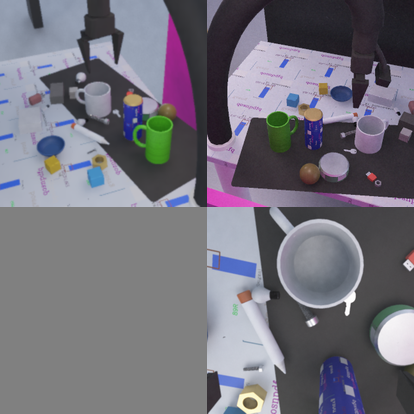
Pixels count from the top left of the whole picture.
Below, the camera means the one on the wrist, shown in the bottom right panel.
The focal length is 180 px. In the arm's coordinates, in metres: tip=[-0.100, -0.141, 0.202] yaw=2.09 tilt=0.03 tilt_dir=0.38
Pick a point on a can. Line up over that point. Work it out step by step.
Can: pixel (339, 388)
Spot straight below the gripper: (319, 301)
Gap right in the image ≈ 0.025 m
Gap up in the image ≈ -0.088 m
Image right, in the arm's axes = (cos(yaw), sin(yaw)) = (cos(2.09), sin(2.09)) = (-0.496, 0.868)
Image up, in the arm's axes = (-sin(yaw), cos(yaw)) = (-0.868, -0.496)
Move = gap right · image right + gap up · image up = 0.025 · (-0.496, 0.868) + (-0.088) · (-0.868, -0.496) = (0.064, 0.065) m
Target = tip + move = (-0.100, -0.141) + (0.064, 0.065) = (-0.036, -0.076) m
Length of the move = √(0.064² + 0.065²) = 0.091 m
Lined up to begin with (within 0.02 m)? 0.091 ≥ 0.02, so no
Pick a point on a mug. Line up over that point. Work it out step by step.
Mug: pixel (318, 261)
Spot straight below the gripper: (319, 301)
Gap right in the image ≈ -0.001 m
Gap up in the image ≈ 0.057 m
Image right, in the arm's axes = (cos(yaw), sin(yaw)) = (cos(2.09), sin(2.09)) = (-0.496, 0.868)
Image up, in the arm's axes = (-sin(yaw), cos(yaw)) = (-0.868, -0.496)
Move = gap right · image right + gap up · image up = -0.001 · (-0.496, 0.868) + 0.057 · (-0.868, -0.496) = (-0.049, -0.029) m
Target = tip + move = (-0.100, -0.141) + (-0.049, -0.029) = (-0.149, -0.170) m
Length of the move = √((-0.049)² + (-0.029)²) = 0.057 m
Lined up to begin with (within 0.02 m)? 0.057 ≥ 0.02, so no
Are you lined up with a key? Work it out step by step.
Key: pixel (348, 302)
Spot straight below the gripper: (319, 301)
Gap right in the image ≈ 0.043 m
Gap up in the image ≈ 0.000 m
Image right, in the arm's axes = (cos(yaw), sin(yaw)) = (cos(2.09), sin(2.09)) = (-0.496, 0.868)
Image up, in the arm's axes = (-sin(yaw), cos(yaw)) = (-0.868, -0.496)
Move = gap right · image right + gap up · image up = 0.043 · (-0.496, 0.868) + 0.000 · (-0.868, -0.496) = (-0.021, 0.037) m
Target = tip + move = (-0.100, -0.141) + (-0.021, 0.037) = (-0.121, -0.104) m
Length of the move = √((-0.021)² + 0.037²) = 0.043 m
Lined up (within 0.02 m)? 0.043 ≥ 0.02, so no
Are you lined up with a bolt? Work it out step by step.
Bolt: pixel (309, 315)
Spot straight below the gripper: (319, 301)
Gap right in the image ≈ -0.015 m
Gap up in the image ≈ -0.018 m
Image right, in the arm's axes = (cos(yaw), sin(yaw)) = (cos(2.09), sin(2.09)) = (-0.496, 0.868)
Image up, in the arm's axes = (-sin(yaw), cos(yaw)) = (-0.868, -0.496)
Move = gap right · image right + gap up · image up = -0.015 · (-0.496, 0.868) + (-0.018) · (-0.868, -0.496) = (0.023, -0.004) m
Target = tip + move = (-0.100, -0.141) + (0.023, -0.004) = (-0.077, -0.145) m
Length of the move = √(0.023² + (-0.004)²) = 0.023 m
Lined up (within 0.02 m)? 0.023 ≥ 0.02, so no
